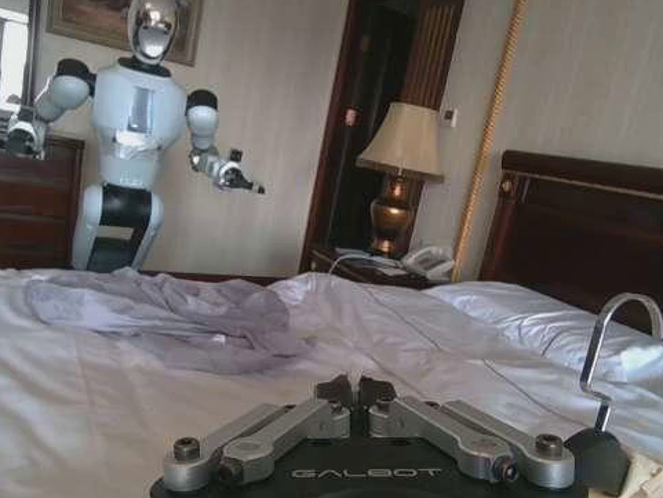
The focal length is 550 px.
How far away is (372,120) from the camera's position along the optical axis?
12.138ft

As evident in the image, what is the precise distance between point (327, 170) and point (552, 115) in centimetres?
182.6

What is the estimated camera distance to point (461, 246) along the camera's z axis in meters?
2.551

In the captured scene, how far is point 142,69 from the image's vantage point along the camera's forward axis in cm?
170.5

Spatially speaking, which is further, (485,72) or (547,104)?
(485,72)

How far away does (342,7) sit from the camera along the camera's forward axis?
3657 millimetres

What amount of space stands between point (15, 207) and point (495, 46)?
7.874 ft

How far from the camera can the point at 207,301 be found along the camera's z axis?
127.4 cm

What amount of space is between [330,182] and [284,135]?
1.463 feet

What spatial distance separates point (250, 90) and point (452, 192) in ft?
5.213

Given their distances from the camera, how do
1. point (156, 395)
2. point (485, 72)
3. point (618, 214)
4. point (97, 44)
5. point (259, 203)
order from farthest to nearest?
point (259, 203), point (97, 44), point (485, 72), point (618, 214), point (156, 395)

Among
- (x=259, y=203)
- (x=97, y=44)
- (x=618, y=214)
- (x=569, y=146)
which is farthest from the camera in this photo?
(x=259, y=203)

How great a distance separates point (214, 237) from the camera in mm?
3629

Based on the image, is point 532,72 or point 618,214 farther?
point 532,72

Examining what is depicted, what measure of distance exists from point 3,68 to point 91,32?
49.6 centimetres

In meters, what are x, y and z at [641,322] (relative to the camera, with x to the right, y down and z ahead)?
(1.013, 0.239, 1.776)

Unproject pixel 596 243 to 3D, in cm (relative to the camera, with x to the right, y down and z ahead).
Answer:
(93.5, -1.9, 193.2)

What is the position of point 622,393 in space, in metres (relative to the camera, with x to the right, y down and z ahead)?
(0.616, 0.307, 1.146)

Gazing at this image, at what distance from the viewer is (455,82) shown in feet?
8.834

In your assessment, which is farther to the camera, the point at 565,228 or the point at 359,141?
the point at 359,141

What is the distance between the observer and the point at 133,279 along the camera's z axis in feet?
4.246

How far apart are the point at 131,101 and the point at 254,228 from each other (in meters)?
2.097

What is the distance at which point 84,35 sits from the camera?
297.8 cm
